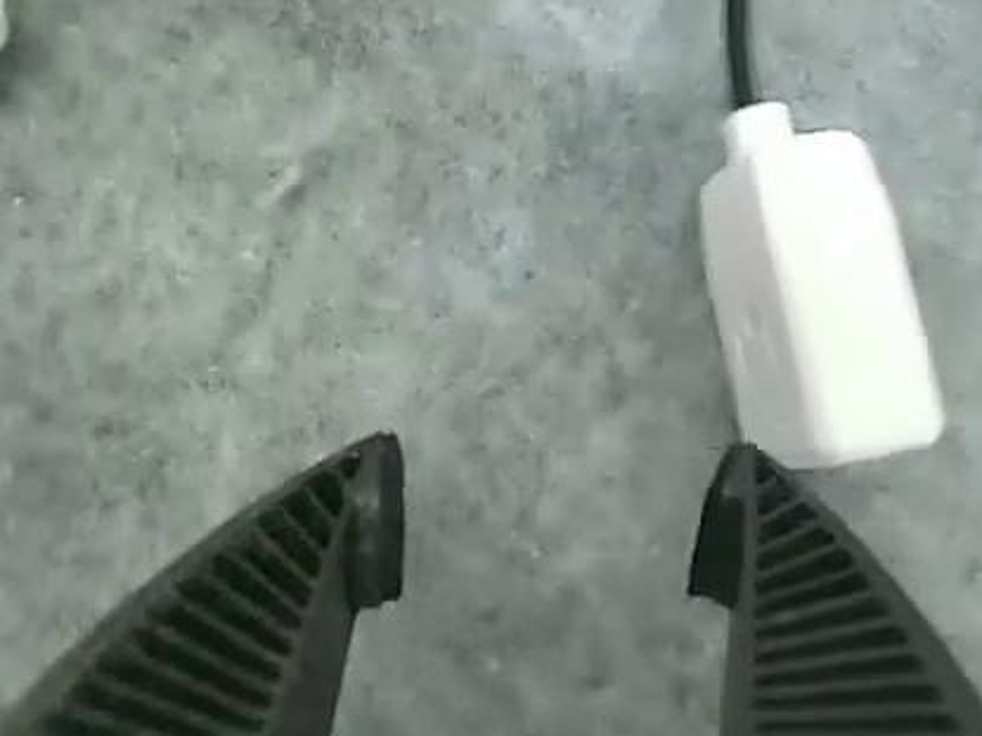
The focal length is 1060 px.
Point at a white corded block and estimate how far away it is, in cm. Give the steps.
Location: (812, 292)
Edge pixels: (773, 106), (850, 460)
Apparent size = sqrt((850 - 773)^2 + (460 - 106)^2) = 362 px
Actual size: about 5.7 cm
Distance = focal length * actual size / apparent size = 1060 * 5.7 / 362 = 16.7 cm
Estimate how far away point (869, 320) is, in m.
0.158
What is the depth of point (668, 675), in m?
0.169
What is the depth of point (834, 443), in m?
0.154
